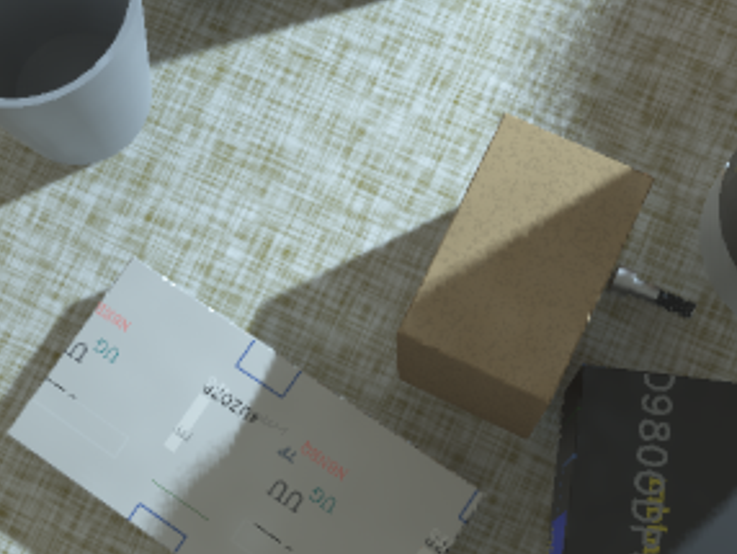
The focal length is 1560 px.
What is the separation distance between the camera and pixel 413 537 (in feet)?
1.90

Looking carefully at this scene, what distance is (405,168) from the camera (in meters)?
0.64

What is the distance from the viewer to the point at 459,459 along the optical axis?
2.021 feet

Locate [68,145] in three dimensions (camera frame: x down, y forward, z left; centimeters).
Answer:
(-5.2, 60.7, 11.8)

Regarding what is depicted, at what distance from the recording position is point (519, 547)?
1.995 feet

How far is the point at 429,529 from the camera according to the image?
1.905ft

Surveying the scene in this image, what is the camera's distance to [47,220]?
25.27 inches

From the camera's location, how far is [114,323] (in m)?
0.60

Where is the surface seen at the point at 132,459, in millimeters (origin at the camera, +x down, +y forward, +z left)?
(70, 589, 90)

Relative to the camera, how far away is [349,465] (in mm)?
587

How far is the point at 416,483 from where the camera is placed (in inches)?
23.02
